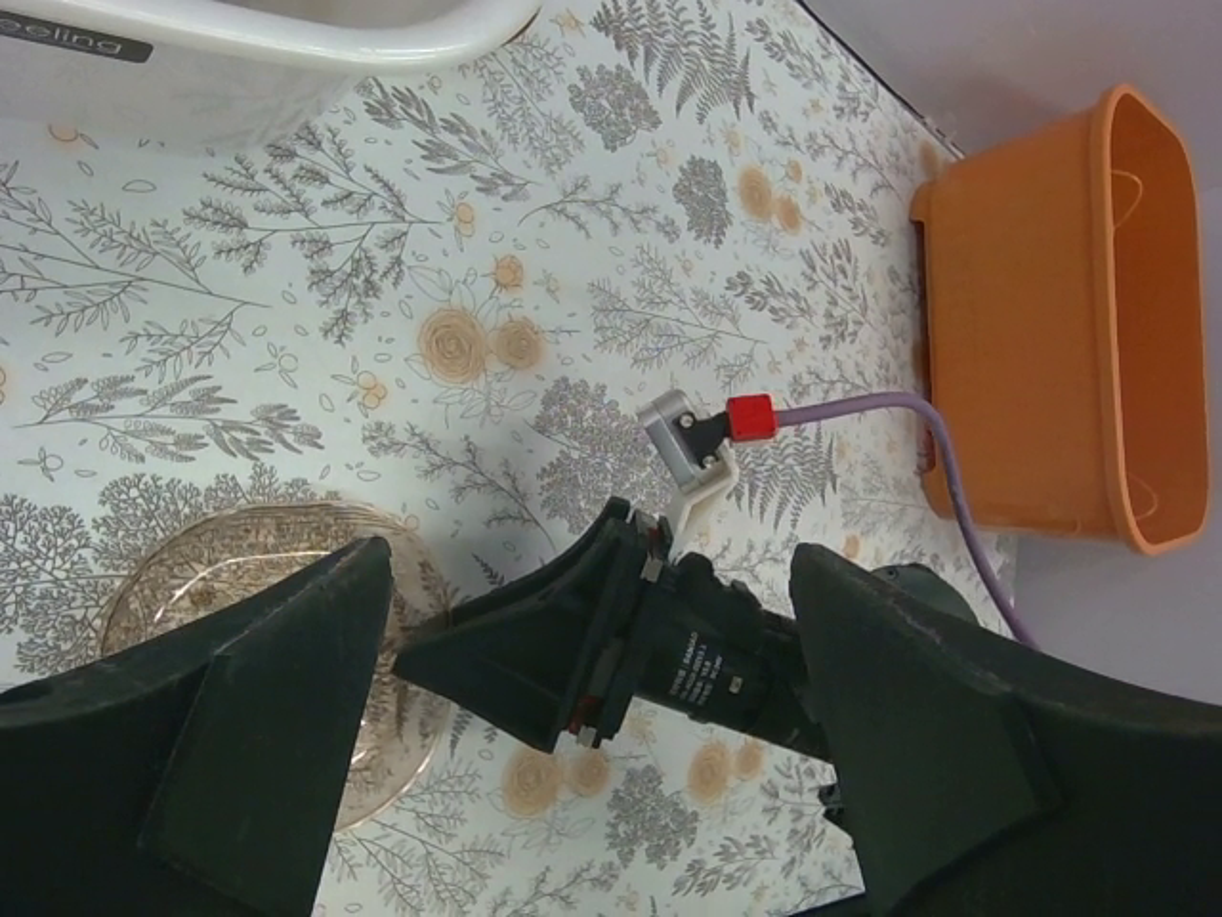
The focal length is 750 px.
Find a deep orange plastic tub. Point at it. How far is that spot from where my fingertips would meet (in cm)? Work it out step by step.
Where the fingertips would meet: at (589, 556), depth ≈ 14.9 cm
Deep orange plastic tub: at (1062, 243), depth ≈ 58.2 cm
Forward = object depth - fingertip depth = 58.2 - 14.9 = 43.3 cm
Right of the fingertips ≈ 36.8 cm
Down from the fingertips ≈ -19.2 cm
Distance = √(forward² + right² + down²) = √(43.3² + 36.8² + (-19.2)²) = 60.0 cm
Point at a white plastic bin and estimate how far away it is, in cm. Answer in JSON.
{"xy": [193, 75], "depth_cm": 22.8}
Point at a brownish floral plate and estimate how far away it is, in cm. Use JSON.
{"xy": [231, 554], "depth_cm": 31.6}
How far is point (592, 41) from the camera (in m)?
0.455
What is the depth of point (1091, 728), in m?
0.060
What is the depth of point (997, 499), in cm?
64.4
